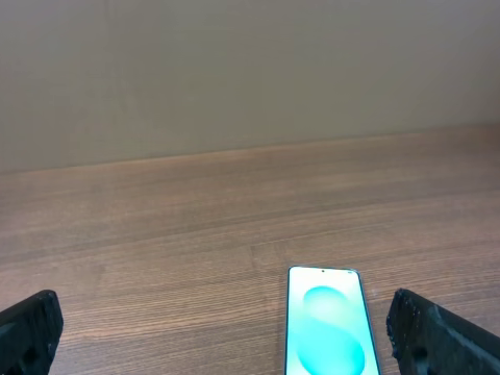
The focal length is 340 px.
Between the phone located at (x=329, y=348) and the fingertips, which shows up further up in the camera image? the fingertips
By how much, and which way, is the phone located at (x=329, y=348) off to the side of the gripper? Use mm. right: 81 millimeters
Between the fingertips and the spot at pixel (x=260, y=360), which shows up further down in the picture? the spot at pixel (x=260, y=360)
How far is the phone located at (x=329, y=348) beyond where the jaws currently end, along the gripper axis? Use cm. around 11.2 centimeters
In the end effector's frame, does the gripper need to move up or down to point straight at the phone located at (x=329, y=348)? down
